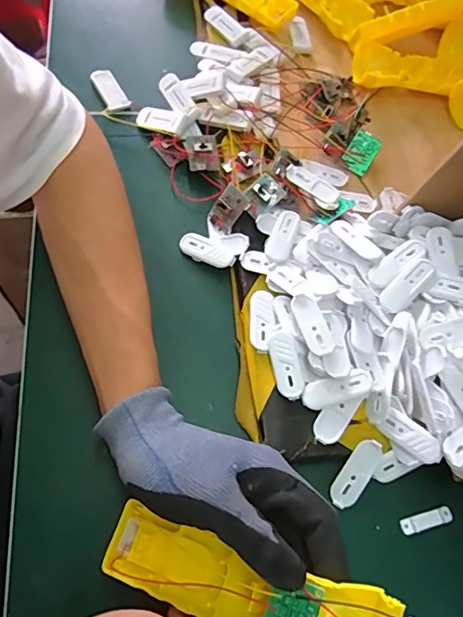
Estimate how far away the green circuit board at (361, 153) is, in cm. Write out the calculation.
Endpoints: (373, 135), (349, 171)
True size: about 3.9 cm
Size in pixels = sqrt((373 - 349)^2 + (171 - 135)^2) = 43 px
Focal length: about 480 px
Depth = focal length * true size / size in pixels = 480 * 3.9 / 43 = 43.5 cm
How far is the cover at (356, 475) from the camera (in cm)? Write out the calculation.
Endpoints: (376, 441), (335, 506)
True size: about 5.3 cm
Size in pixels = sqrt((376 - 335)^2 + (506 - 441)^2) = 77 px
Depth = focal length * true size / size in pixels = 480 * 5.3 / 77 = 33.0 cm
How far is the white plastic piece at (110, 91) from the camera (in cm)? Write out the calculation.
Endpoints: (98, 70), (121, 110)
True size: about 4.5 cm
Size in pixels = sqrt((121 - 98)^2 + (110 - 70)^2) = 46 px
Depth = focal length * true size / size in pixels = 480 * 4.5 / 46 = 47.0 cm
